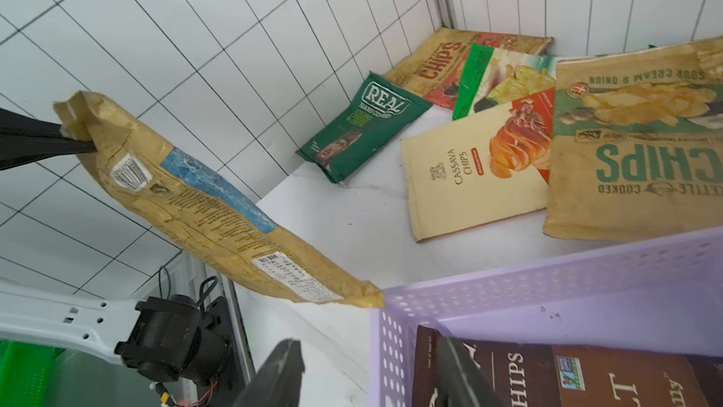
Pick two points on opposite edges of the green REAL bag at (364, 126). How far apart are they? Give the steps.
Actual size ≈ 25.6 cm
Endpoints: (323, 172), (401, 88)
Size in pixels = √((401 - 323)² + (172 - 88)²) = 115 px
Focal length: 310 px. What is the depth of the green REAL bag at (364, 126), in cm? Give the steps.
Distance = focal length · actual size / size in pixels = 310 · 25.6 / 115 = 69.0 cm
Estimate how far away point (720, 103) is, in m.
0.378
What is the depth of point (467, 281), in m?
0.330
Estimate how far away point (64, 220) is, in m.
0.567
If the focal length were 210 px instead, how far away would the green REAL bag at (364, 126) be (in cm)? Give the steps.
Distance = focal length · actual size / size in pixels = 210 · 25.6 / 115 = 46.7 cm
